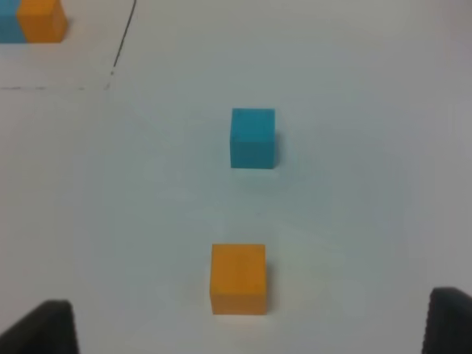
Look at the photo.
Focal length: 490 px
* **the orange cube at pixel <238, 269> distance from viewpoint (millimetres):** 322
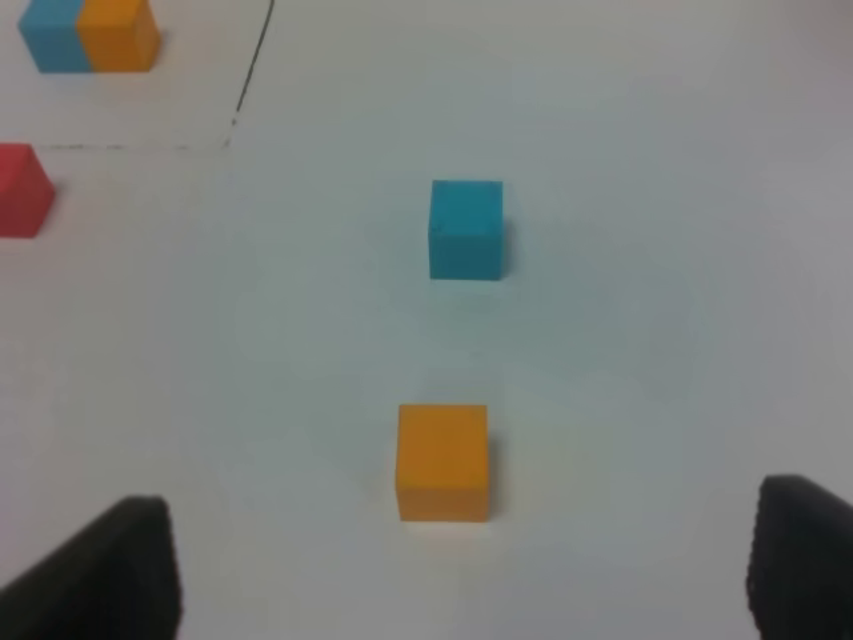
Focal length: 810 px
* **the scattered cyan-blue block at pixel <467, 212> distance from viewpoint (millimetres):** 393
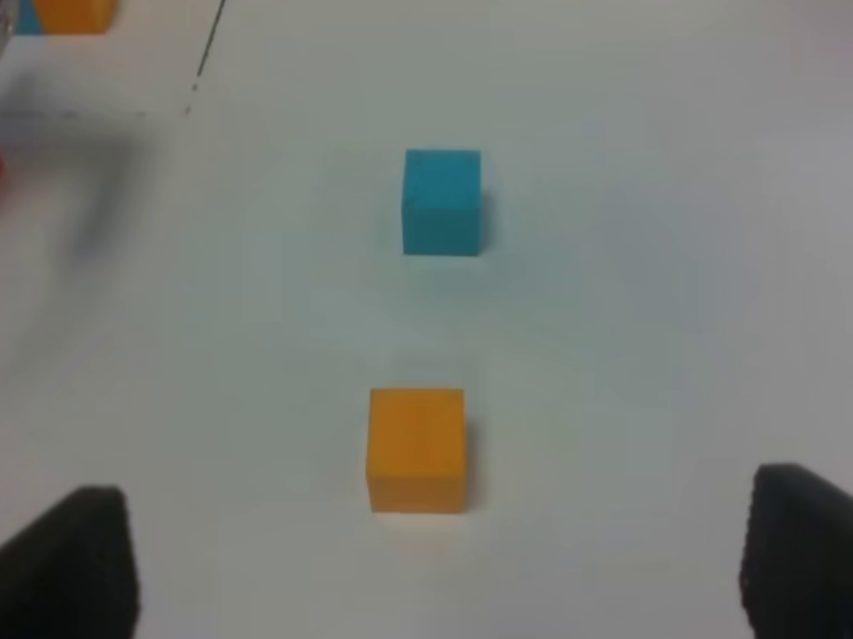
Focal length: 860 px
* **the cyan-blue cube at pixel <442, 184> distance from viewpoint (millimetres):** 393
